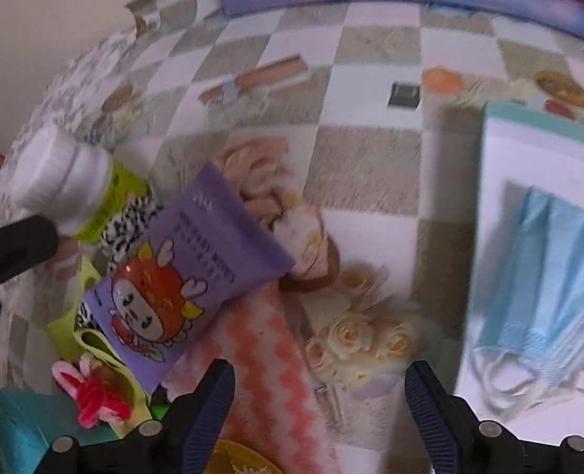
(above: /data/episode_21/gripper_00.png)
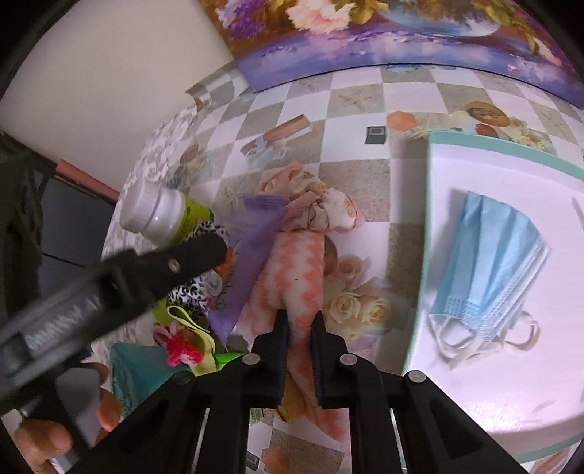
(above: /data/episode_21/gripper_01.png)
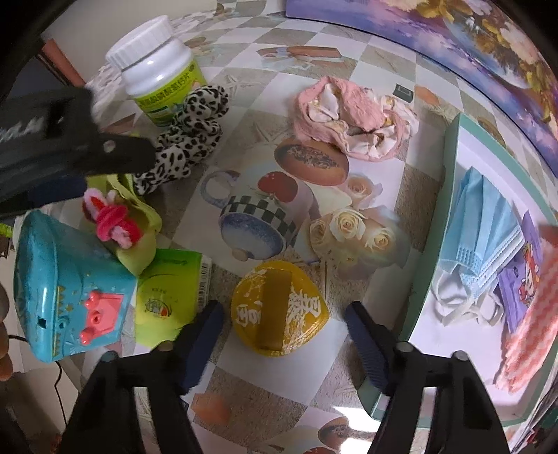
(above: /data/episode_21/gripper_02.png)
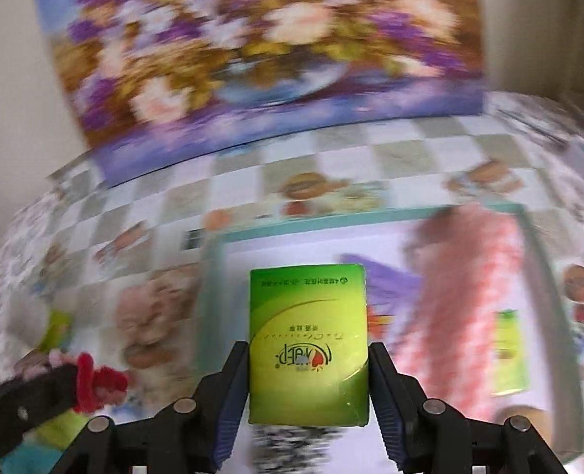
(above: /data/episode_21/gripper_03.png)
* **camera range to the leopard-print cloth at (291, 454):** 159 mm
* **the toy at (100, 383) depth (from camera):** 105 mm
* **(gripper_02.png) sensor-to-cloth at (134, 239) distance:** 109 mm
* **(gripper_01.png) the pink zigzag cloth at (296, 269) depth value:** 125 mm
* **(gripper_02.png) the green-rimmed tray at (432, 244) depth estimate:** 104 mm
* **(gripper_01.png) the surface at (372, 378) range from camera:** 64 mm
